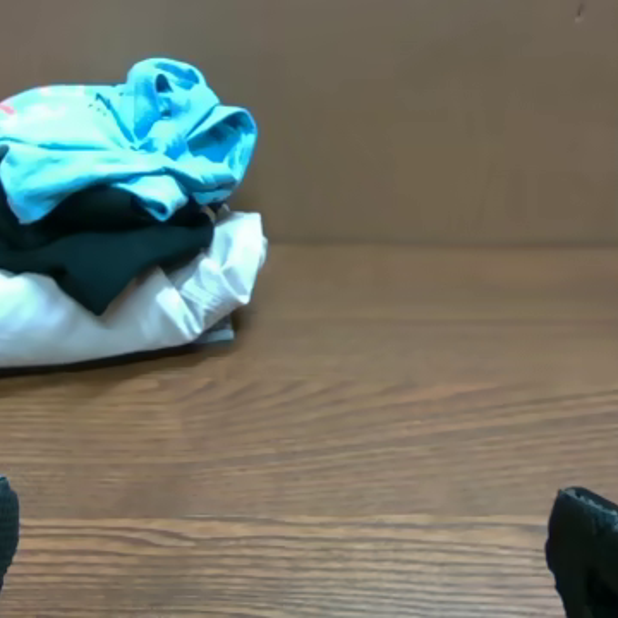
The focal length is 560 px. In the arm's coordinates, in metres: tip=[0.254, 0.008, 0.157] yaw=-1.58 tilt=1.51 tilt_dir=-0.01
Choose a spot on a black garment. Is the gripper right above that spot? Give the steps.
Black garment: pixel (100, 241)
Where the gripper would land: below the picture
Offset right in the picture ≈ -0.122 m
Offset up in the picture ≈ 0.275 m
Picture right, in the arm's axes = (cos(yaw), sin(yaw)) = (cos(-1.58), sin(-1.58)) = (-0.009, -1.000)
Picture up, in the arm's axes = (-sin(yaw), cos(yaw)) = (1.000, -0.009)
Move = offset right × picture right + offset up × picture up = -0.122 × (-0.009, -1.000) + 0.275 × (1.000, -0.009) = (0.276, 0.120) m
New position = tip + move = (0.254, 0.008) + (0.276, 0.120) = (0.530, 0.128) m
Distance to move = √(0.276² + 0.120²) = 0.301 m
Lined up (within 0.02 m)? 0.301 ≥ 0.02, so no
